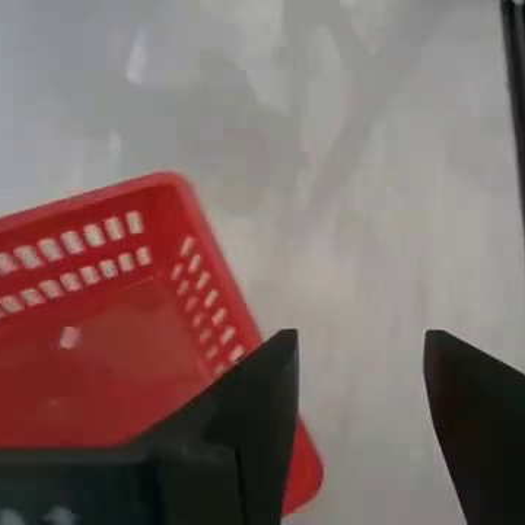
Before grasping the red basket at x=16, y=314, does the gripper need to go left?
yep
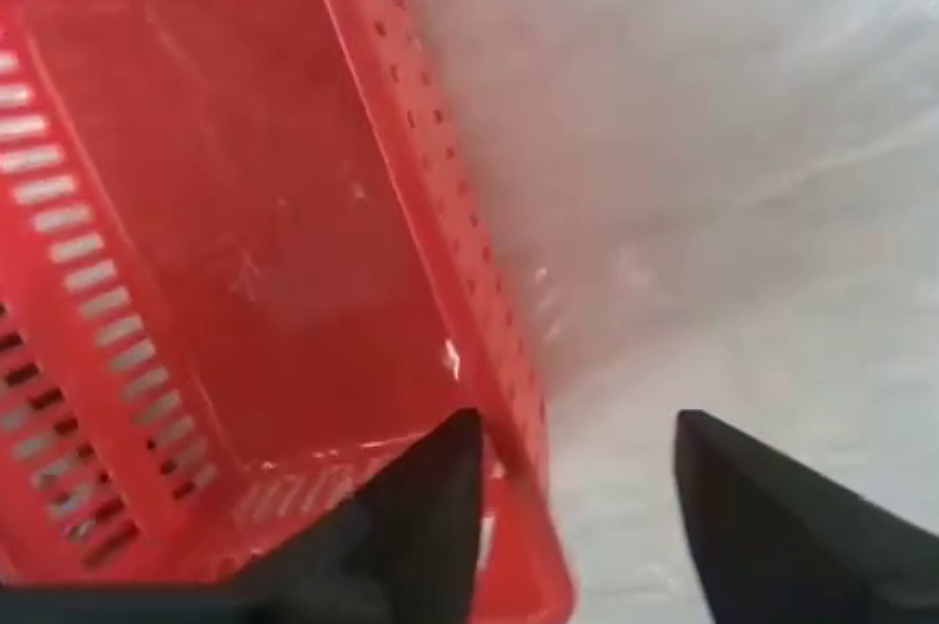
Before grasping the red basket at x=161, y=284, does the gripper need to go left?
yep
